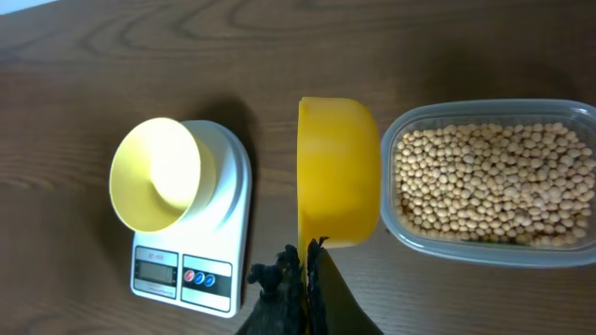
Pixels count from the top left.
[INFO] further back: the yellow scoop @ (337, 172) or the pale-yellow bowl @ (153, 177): The pale-yellow bowl.
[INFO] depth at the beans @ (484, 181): 0.233 metres.
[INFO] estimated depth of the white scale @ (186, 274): 0.351 metres.
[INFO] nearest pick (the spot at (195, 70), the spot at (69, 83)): The spot at (195, 70).
